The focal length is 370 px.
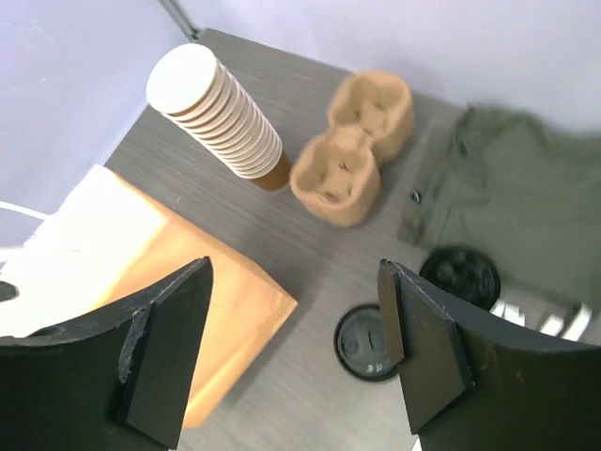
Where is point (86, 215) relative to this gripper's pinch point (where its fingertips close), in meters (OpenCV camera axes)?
(-0.183, -0.026, 0.167)

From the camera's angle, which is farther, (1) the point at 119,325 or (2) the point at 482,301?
(2) the point at 482,301

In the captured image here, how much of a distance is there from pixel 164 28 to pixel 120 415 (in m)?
0.959

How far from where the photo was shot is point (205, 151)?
2.381ft

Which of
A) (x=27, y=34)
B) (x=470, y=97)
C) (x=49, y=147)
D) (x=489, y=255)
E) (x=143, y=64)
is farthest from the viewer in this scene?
(x=143, y=64)

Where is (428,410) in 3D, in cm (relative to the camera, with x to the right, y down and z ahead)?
(3.4, 4.9, 9.7)

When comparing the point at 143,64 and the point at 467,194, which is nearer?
the point at 467,194

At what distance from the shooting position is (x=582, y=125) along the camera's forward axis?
0.474m

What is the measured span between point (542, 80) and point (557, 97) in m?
0.032

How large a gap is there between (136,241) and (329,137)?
1.057 feet

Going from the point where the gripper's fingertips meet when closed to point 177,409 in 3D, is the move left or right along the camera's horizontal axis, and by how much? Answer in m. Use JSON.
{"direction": "left", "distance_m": 0.035}

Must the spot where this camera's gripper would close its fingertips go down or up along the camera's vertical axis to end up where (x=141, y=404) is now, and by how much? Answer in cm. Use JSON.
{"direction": "down", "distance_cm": 2.5}

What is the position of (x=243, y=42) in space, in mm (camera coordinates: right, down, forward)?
(-127, -397, 796)

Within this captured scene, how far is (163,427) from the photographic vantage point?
3.97 inches

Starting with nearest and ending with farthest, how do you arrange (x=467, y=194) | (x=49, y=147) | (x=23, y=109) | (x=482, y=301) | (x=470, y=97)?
(x=482, y=301) < (x=467, y=194) < (x=470, y=97) < (x=23, y=109) < (x=49, y=147)

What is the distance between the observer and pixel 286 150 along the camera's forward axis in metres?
0.661

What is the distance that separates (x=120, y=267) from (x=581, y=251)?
50.5 cm

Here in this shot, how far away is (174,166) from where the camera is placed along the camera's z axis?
740 millimetres

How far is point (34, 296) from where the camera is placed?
33.5 cm

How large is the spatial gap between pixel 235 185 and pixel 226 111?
10.02 inches

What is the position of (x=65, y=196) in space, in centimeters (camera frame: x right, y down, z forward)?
(-55.0, -6.6, 84.7)

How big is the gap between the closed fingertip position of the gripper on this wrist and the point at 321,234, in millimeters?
436

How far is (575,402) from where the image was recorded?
5.0 centimetres

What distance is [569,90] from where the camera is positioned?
0.441 meters

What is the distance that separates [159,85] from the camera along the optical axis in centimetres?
42.4

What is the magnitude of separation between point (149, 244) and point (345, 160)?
1.046 ft

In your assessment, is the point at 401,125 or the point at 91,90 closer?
the point at 401,125
